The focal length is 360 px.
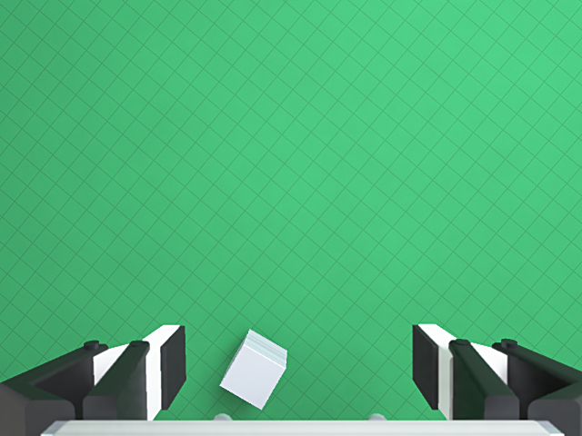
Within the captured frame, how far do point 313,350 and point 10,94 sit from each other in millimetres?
220

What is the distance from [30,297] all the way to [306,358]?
0.519 ft

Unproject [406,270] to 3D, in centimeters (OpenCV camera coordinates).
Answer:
(6.3, 2.9, 20.0)

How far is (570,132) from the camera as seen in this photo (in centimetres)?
19.7

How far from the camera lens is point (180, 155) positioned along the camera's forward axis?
201 millimetres

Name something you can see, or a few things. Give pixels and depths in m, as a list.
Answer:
- cube (255, 369): 0.178 m

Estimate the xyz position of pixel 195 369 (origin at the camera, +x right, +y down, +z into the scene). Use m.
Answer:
(-0.053, 0.084, 0.203)

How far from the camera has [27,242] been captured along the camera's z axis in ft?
0.668

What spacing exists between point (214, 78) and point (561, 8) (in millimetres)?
192

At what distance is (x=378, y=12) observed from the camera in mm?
198

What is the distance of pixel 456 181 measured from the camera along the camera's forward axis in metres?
0.199

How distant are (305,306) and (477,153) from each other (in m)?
0.126

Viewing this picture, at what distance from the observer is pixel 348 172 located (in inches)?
7.87

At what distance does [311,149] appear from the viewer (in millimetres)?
200

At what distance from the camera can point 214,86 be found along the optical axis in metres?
0.200
